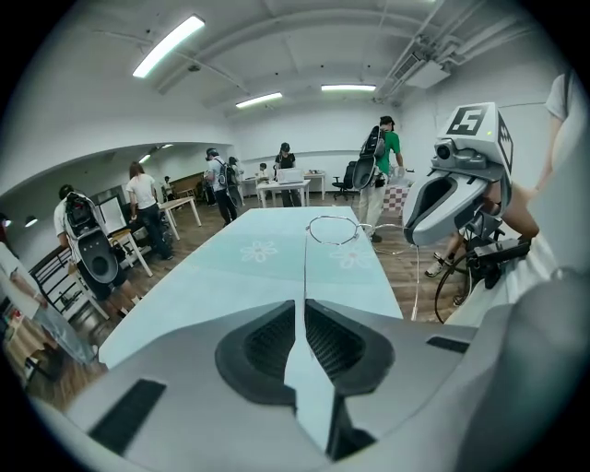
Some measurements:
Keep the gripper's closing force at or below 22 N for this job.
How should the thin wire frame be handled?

Grip it gently so the thin wire doesn't bend.

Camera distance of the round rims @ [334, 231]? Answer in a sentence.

It's 0.65 metres away.

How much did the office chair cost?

I can't tell the chair's price from a photo.

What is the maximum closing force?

The maximum closing force is 22 N.

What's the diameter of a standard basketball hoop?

About 46 cm (18 inches)

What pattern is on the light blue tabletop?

White flower shapes

